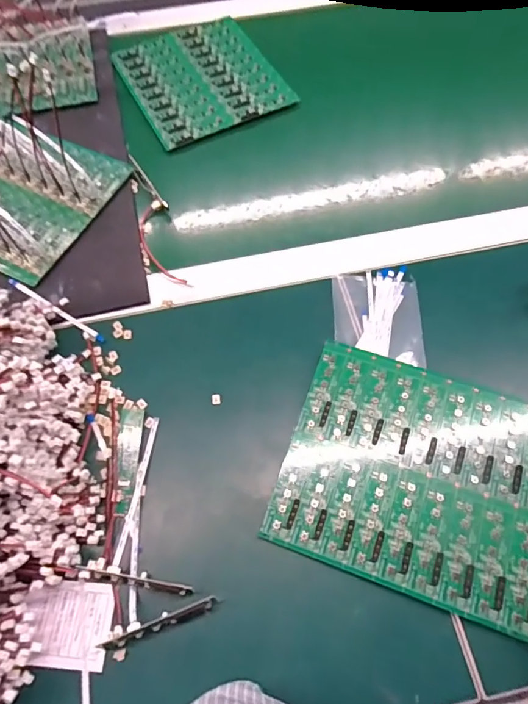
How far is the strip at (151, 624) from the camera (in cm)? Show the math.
Endpoints: (101, 648), (217, 599)
Physical span ≈ 8.8 cm
Apparent span = sqrt((217 - 101)^2 + (648 - 599)^2) = 126 px
Focal length ≈ 470 px
Distance = focal length * physical span / apparent span = 470 * 8.8 / 126 = 32.8 cm
